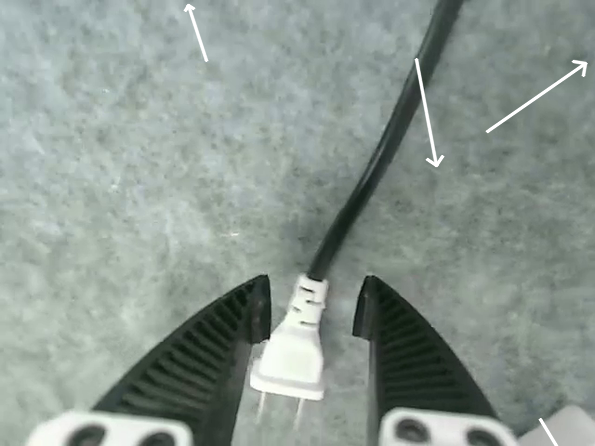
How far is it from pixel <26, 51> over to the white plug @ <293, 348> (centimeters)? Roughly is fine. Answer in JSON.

{"value_cm": 11}

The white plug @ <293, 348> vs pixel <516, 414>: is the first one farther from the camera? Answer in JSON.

{"value": false}

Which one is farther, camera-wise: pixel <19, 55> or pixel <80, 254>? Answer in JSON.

{"value": "pixel <80, 254>"}

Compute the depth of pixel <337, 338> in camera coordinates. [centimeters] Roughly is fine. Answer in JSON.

{"value_cm": 14}

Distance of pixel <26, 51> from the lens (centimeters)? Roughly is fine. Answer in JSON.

{"value_cm": 11}

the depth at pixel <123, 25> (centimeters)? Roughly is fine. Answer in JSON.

{"value_cm": 11}

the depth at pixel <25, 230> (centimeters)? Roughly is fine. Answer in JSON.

{"value_cm": 13}

